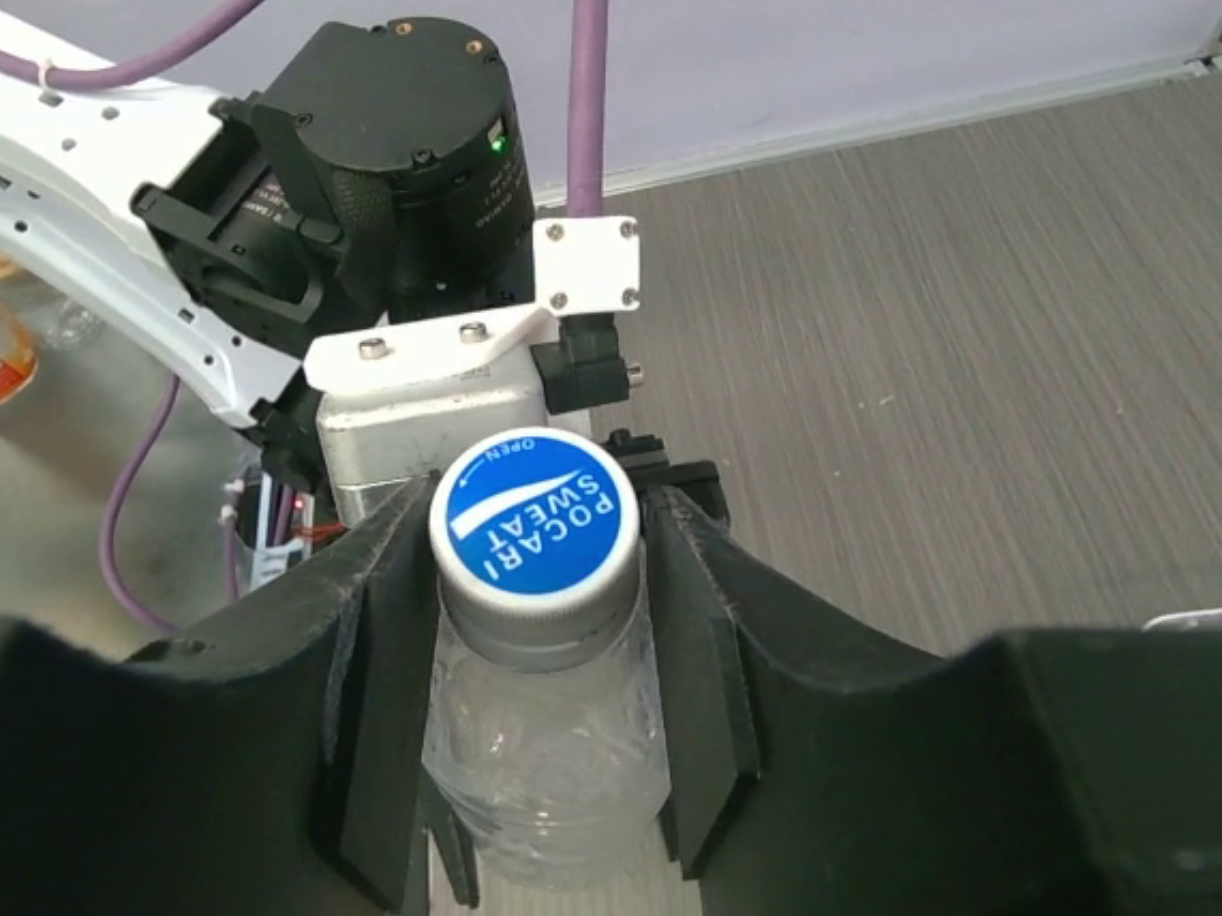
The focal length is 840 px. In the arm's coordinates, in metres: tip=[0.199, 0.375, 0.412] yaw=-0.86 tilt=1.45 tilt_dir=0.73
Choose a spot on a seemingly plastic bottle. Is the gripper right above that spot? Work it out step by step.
Seemingly plastic bottle: pixel (546, 756)
Where the gripper would land: (546, 502)
Error right in the picture ≈ -0.003 m
Error up in the picture ≈ -0.039 m
Picture right, in the arm's axes = (cos(yaw), sin(yaw)) = (cos(-0.86), sin(-0.86)) = (0.652, -0.758)
Picture up, in the arm's axes = (-sin(yaw), cos(yaw)) = (0.758, 0.652)
Move = error right × picture right + error up × picture up = -0.003 × (0.652, -0.758) + (-0.039) × (0.758, 0.652) = (-0.032, -0.023) m
Target = tip + move = (0.199, 0.375) + (-0.032, -0.023) = (0.167, 0.352) m
Distance to move = √((-0.032)² + (-0.023)²) = 0.039 m
Lined up (within 0.02 m)? 0.039 ≥ 0.02, so no
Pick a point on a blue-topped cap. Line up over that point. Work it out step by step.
Blue-topped cap: pixel (538, 510)
Where the gripper would land: (546, 502)
Error right in the picture ≈ 0.002 m
Error up in the picture ≈ -0.014 m
Picture right, in the arm's axes = (cos(yaw), sin(yaw)) = (cos(-0.86), sin(-0.86)) = (0.652, -0.758)
Picture up, in the arm's axes = (-sin(yaw), cos(yaw)) = (0.758, 0.652)
Move = error right × picture right + error up × picture up = 0.002 × (0.652, -0.758) + (-0.014) × (0.758, 0.652) = (-0.009, -0.011) m
Target = tip + move = (0.199, 0.375) + (-0.009, -0.011) = (0.190, 0.364) m
Distance to move = √((-0.009)² + (-0.011)²) = 0.014 m
Lined up to begin with (within 0.02 m)? 0.014 < 0.02, so yes
